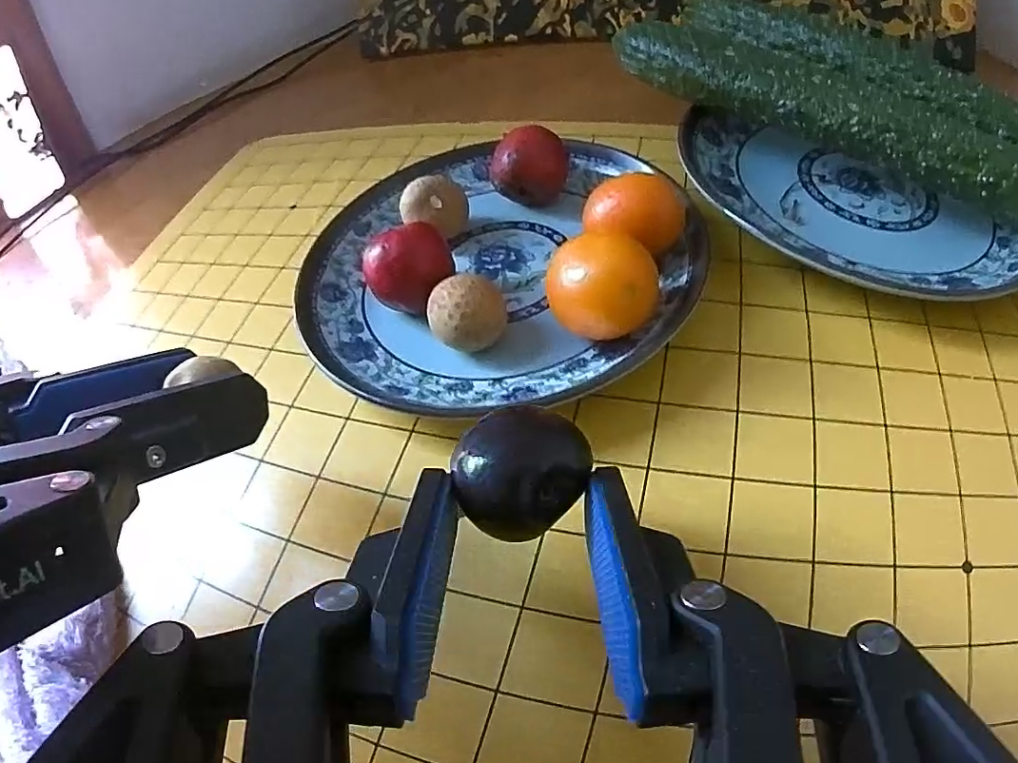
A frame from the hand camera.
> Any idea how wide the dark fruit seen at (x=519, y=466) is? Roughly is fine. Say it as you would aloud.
three centimetres
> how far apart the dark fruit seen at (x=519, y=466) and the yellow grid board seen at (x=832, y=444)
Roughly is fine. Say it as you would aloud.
ten centimetres
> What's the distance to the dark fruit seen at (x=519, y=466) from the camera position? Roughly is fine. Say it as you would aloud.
eleven centimetres
